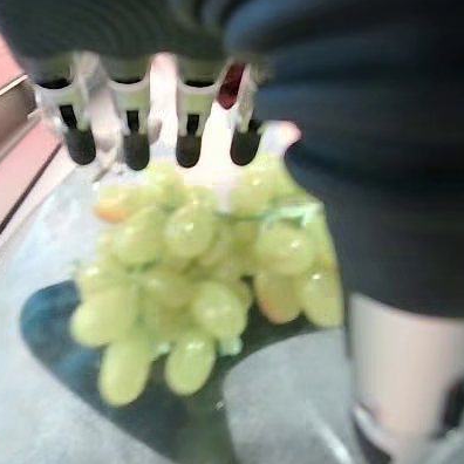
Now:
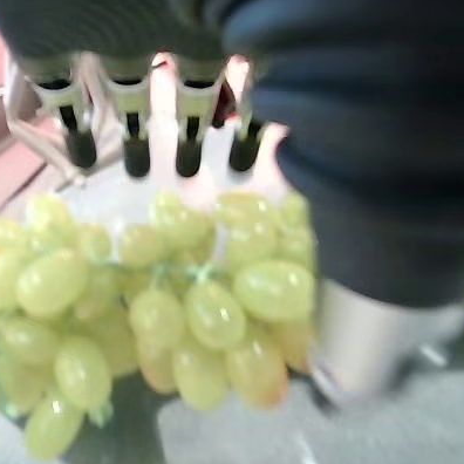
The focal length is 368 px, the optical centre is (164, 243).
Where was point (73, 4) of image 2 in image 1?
on the gripper
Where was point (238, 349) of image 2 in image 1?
hidden
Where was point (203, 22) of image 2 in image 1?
on the gripper
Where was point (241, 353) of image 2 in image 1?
hidden
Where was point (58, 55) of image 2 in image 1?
on the gripper
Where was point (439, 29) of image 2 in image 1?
on the gripper
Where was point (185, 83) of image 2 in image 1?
on the gripper
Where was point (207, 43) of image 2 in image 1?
on the gripper
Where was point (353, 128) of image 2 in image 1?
on the gripper
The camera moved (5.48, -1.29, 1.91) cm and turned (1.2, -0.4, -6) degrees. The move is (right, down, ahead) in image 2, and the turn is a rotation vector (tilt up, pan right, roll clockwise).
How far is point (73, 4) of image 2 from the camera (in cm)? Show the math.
Match in image 1: it moves with the camera, so can't triangulate
Estimated depth ≈ 7.3 cm
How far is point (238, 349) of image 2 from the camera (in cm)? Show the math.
Match in image 1: hidden, so can't triangulate
Estimated depth ≈ 11.8 cm
